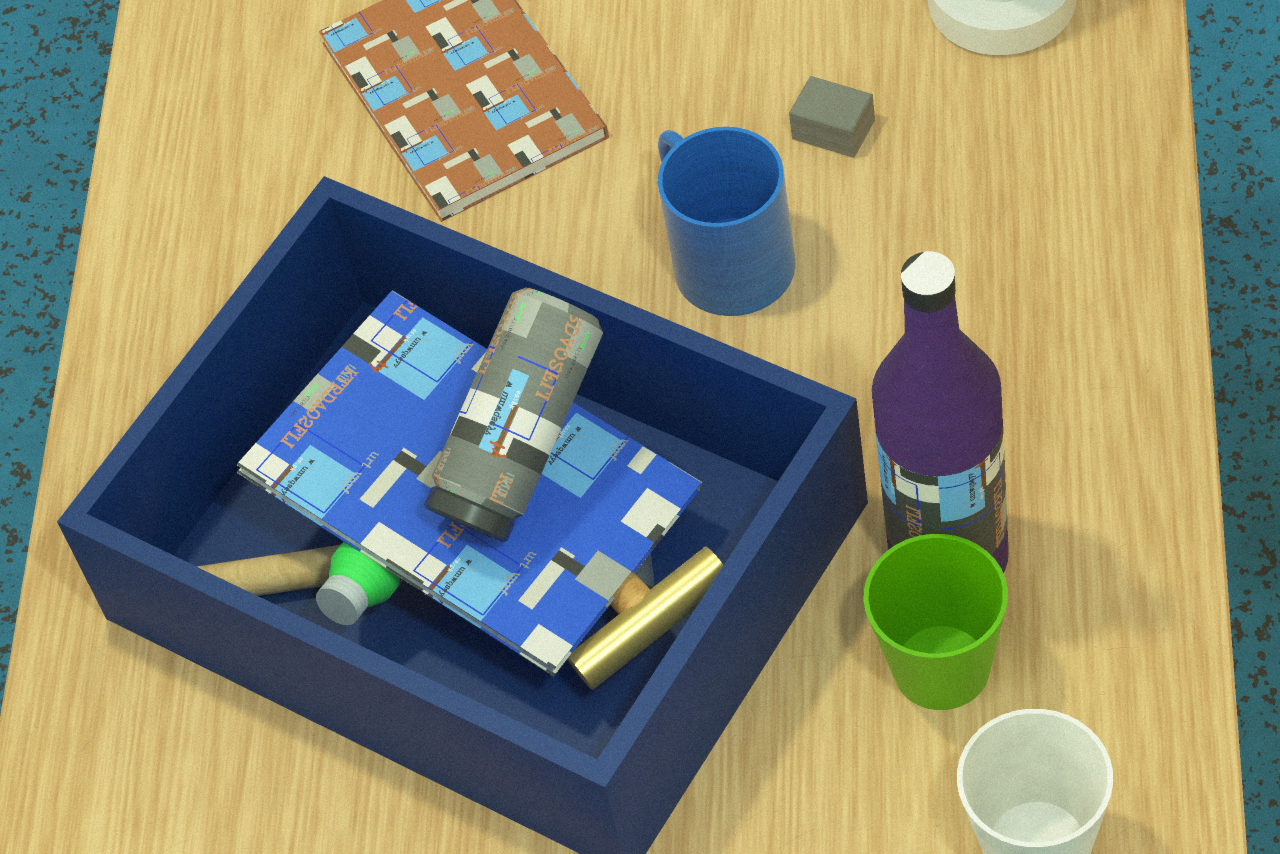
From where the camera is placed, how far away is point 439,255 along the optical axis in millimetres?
2093

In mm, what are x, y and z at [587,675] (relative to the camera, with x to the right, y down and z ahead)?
(-32, 152, 1969)

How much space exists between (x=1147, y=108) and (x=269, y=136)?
2.037 feet

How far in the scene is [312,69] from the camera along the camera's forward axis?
2.335 metres

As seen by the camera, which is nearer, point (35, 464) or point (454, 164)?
point (454, 164)

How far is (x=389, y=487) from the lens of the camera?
2.010m

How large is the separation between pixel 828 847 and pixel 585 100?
0.604m

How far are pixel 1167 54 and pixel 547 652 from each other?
2.131ft

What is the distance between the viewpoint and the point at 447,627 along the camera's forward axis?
6.743 feet

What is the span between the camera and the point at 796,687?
2005 mm

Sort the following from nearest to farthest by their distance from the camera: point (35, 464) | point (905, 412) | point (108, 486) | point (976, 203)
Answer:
point (905, 412) → point (108, 486) → point (976, 203) → point (35, 464)

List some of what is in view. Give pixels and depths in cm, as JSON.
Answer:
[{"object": "bottle", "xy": [940, 421], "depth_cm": 186.3}]

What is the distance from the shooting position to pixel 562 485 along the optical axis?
6.634 feet

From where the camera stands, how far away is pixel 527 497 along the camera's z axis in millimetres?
1964

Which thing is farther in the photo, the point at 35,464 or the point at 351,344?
the point at 35,464

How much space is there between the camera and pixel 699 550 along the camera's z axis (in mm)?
2065

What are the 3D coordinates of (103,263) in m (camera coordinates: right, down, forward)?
(-0.376, -0.115, 2.258)

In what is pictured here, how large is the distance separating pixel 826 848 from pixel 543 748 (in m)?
0.197
